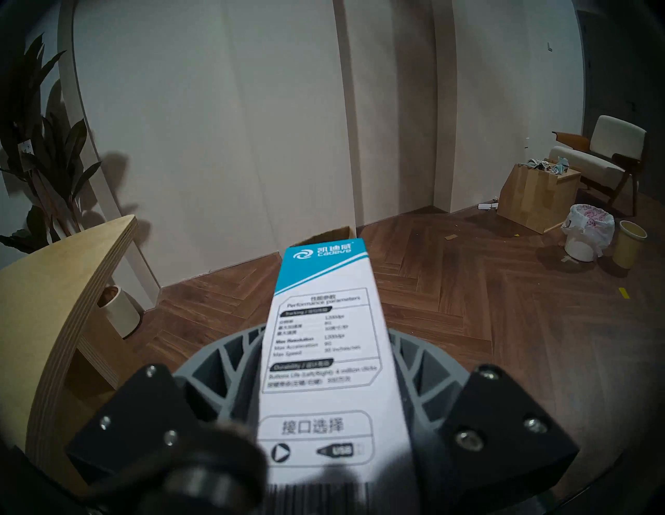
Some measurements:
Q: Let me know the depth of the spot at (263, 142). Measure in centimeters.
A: About 120.0 centimeters.
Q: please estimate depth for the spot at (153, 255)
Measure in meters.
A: Roughly 1.414 meters.
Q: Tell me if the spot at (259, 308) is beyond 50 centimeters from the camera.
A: Yes
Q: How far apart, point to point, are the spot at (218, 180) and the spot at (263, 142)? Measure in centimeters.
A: Somewhere around 36.0 centimeters.
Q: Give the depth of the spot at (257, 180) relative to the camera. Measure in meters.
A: 1.445 meters from the camera.
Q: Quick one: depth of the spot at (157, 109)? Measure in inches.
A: 43.3 inches or so.
